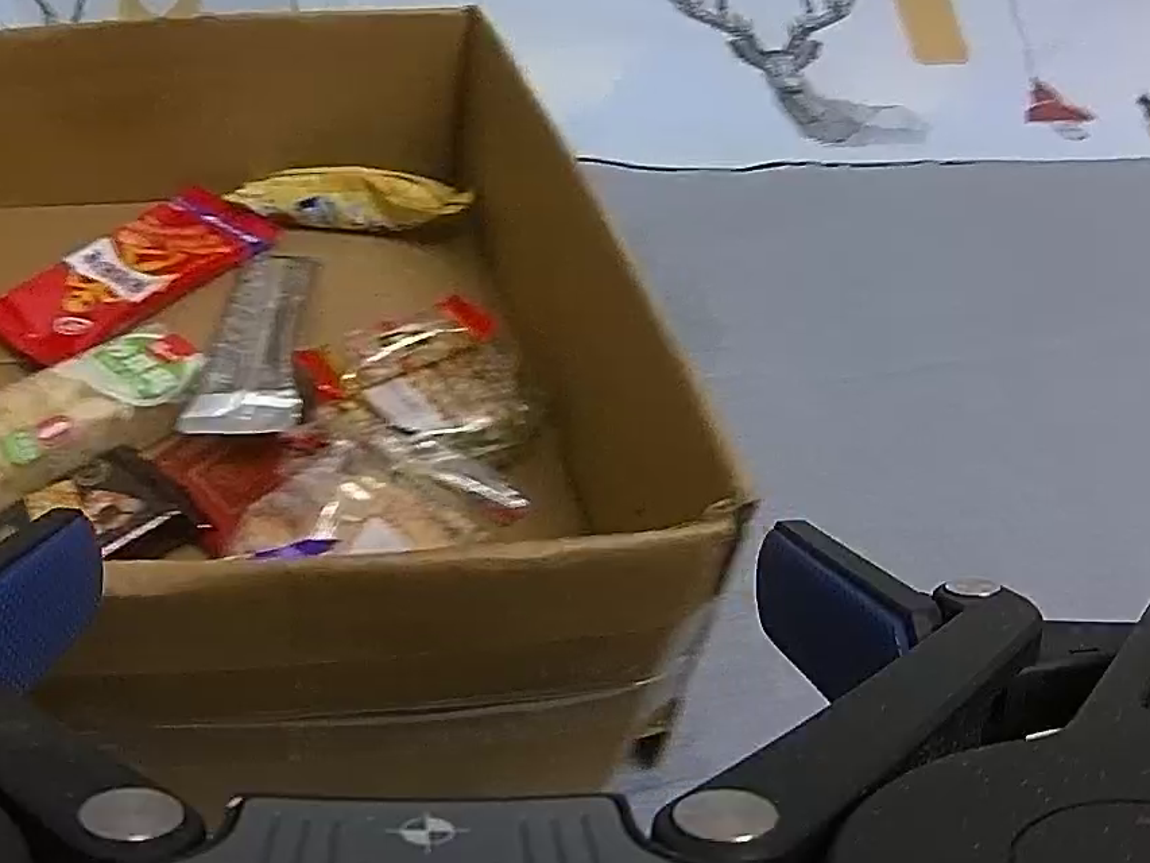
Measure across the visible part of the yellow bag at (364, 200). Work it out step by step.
Real span ~ 12.0 cm
Edges: (231, 191), (469, 208)
Apparent span = sqrt((469 - 231)**2 + (208 - 191)**2) = 239 px
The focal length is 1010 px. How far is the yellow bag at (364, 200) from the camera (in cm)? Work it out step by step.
Depth = focal length * real span / apparent span = 1010 * 12.0 / 239 = 50.7 cm
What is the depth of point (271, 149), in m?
0.508
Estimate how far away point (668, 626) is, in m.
0.229
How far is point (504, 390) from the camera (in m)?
0.353
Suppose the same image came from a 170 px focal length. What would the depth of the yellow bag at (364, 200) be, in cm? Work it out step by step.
Depth = focal length * real span / apparent span = 170 * 12.0 / 239 = 8.5 cm
